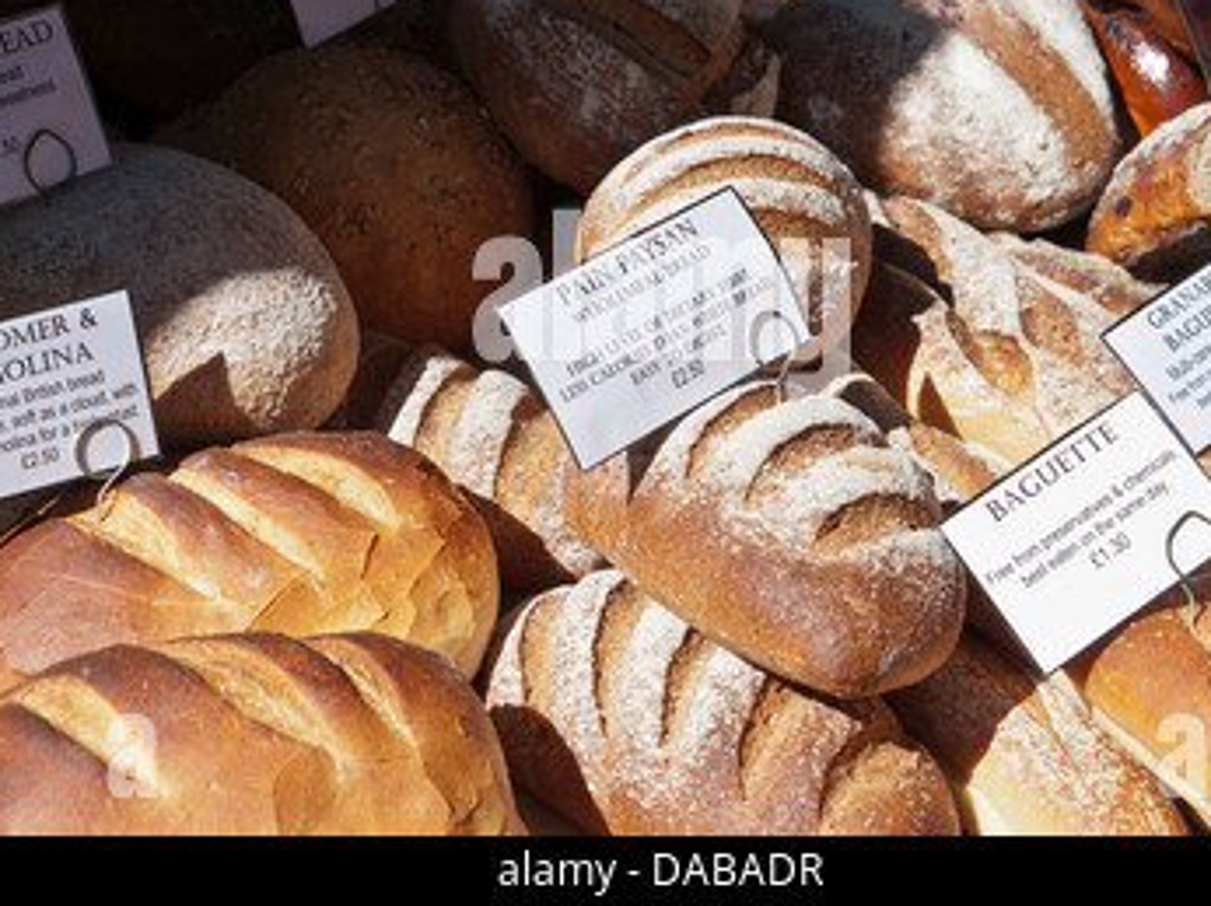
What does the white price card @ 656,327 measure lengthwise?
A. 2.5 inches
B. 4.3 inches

B. 4.3 inches

